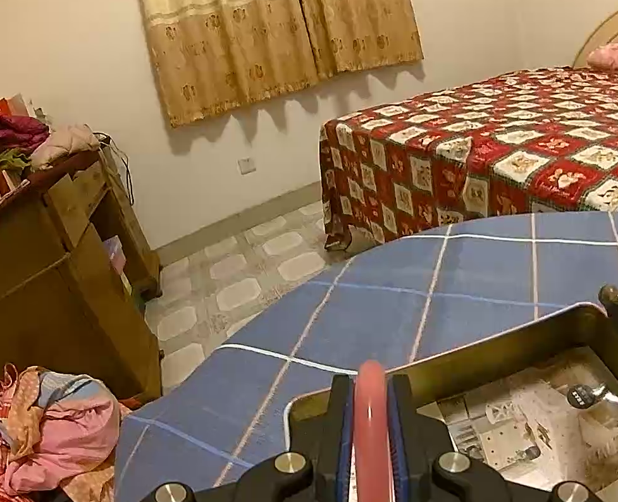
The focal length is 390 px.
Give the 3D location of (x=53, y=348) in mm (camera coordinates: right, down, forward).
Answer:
(-748, 254, 920)

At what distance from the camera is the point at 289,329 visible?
1.063 feet

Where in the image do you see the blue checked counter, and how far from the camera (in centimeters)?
(426, 281), 33.4 centimeters

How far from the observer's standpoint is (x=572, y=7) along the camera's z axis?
5.746 ft

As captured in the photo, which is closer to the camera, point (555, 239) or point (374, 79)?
point (555, 239)

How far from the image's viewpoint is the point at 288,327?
1.069 feet

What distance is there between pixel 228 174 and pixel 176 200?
1.054 ft

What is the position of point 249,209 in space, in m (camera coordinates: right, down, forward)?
(-0.350, -0.243, 2.260)

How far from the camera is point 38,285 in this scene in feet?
2.795

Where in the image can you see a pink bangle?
(374, 458)

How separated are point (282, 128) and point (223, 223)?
638 millimetres

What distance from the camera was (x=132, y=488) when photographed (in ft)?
0.714

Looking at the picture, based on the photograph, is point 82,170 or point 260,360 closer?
point 260,360

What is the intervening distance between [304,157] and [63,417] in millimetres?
1852

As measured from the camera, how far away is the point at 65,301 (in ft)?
2.938

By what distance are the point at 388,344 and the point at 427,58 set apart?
2.446 meters

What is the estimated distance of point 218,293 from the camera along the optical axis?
5.639 ft

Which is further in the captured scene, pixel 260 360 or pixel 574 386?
pixel 260 360

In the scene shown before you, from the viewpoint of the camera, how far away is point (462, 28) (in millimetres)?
2182
